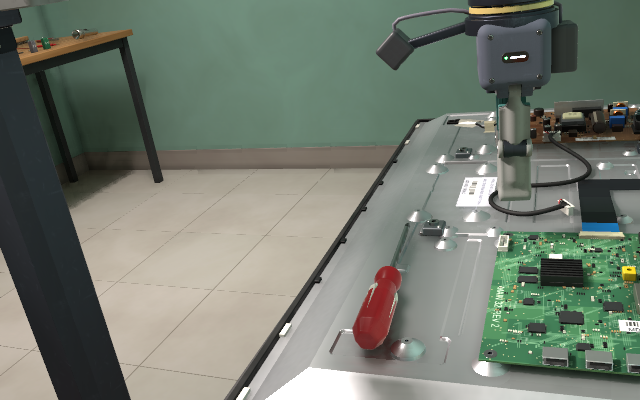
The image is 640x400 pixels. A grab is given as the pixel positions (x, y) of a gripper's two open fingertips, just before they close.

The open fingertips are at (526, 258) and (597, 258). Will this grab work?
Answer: No

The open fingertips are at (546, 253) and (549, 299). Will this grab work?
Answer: Yes

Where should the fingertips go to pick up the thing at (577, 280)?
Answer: [[525, 273], [599, 276]]

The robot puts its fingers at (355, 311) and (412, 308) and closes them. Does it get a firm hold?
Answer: Yes

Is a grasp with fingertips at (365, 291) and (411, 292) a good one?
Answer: Yes

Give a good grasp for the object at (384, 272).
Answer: [[355, 312], [410, 316]]

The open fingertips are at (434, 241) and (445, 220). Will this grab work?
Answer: Yes

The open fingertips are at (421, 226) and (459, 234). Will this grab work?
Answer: No

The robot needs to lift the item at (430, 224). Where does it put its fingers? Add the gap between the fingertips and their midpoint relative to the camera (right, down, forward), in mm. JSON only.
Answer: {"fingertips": [[423, 245], [451, 217]], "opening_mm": 64, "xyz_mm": [114, 30, 592]}

